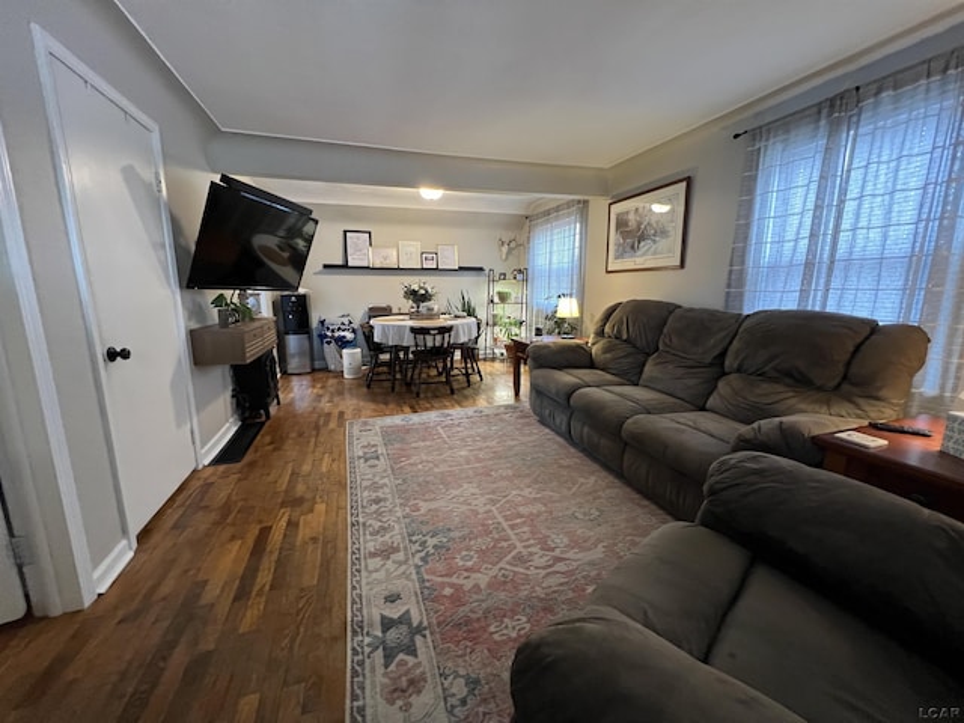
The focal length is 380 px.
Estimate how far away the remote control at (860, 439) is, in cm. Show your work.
Edges: (838, 432), (885, 447)
True size across the line of sight ≈ 18.6 cm
Size in pixels = √((885 − 838)² + (447 − 432)²) = 49 px
Depth = focal length × true size / size in pixels = 380 × 18.6 / 49 = 144.2 cm
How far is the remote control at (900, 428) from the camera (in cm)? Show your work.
Edges: (869, 424), (932, 435)
True size across the line of sight ≈ 25.9 cm
Size in pixels = √((932 − 869)² + (435 − 424)²) = 64 px
Depth = focal length × true size / size in pixels = 380 × 25.9 / 64 = 153.8 cm
